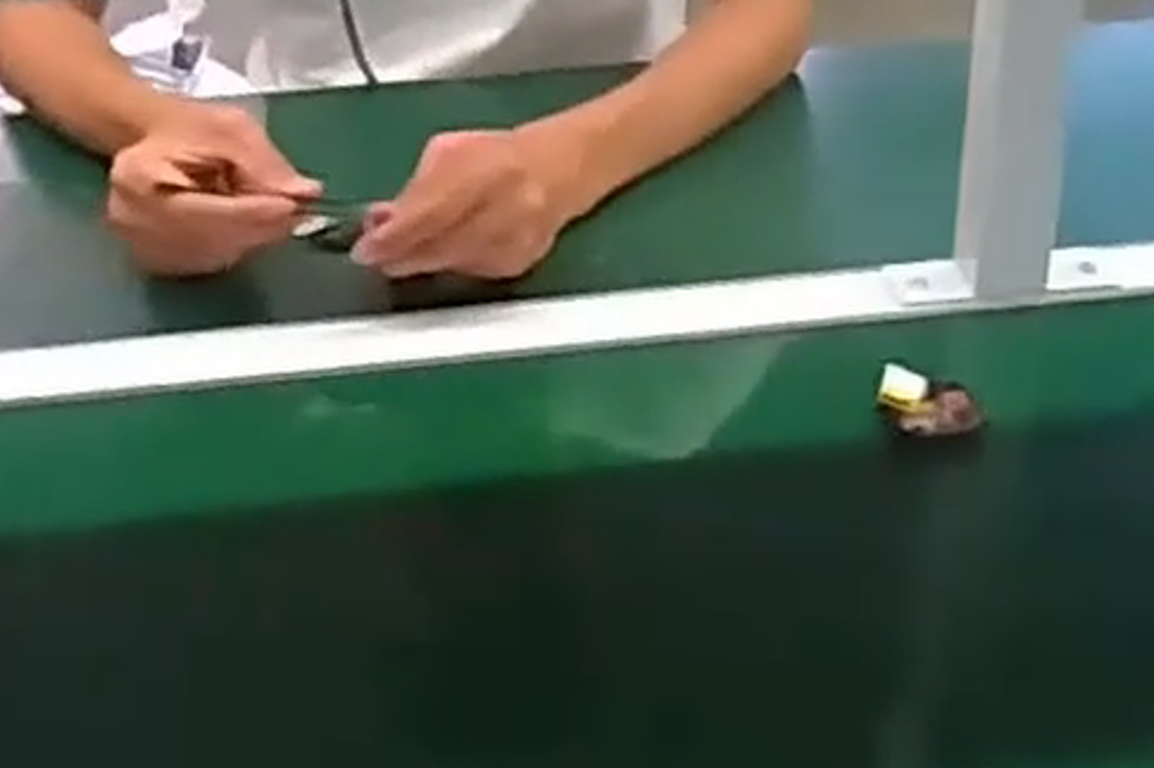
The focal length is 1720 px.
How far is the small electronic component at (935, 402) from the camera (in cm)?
81.4
